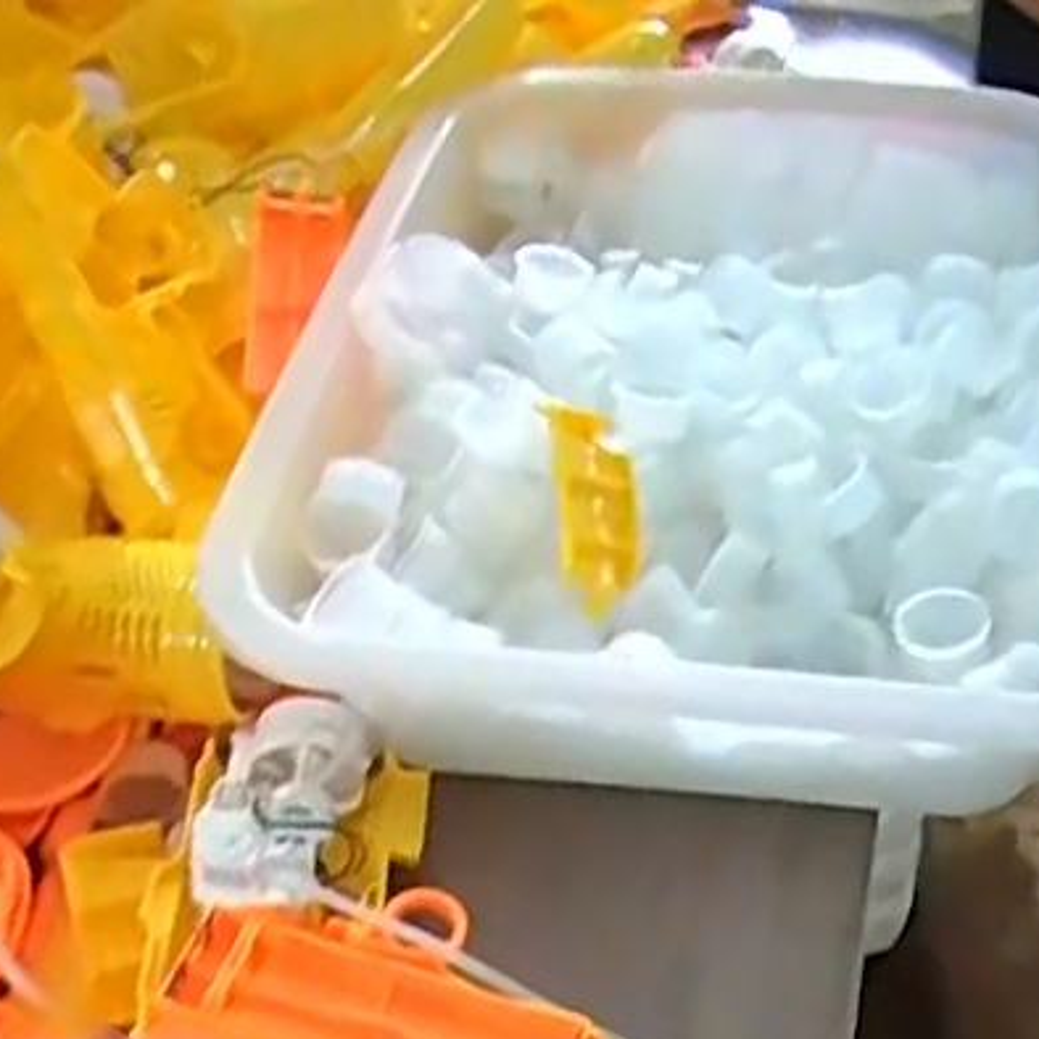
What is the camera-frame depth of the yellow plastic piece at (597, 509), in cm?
50.0
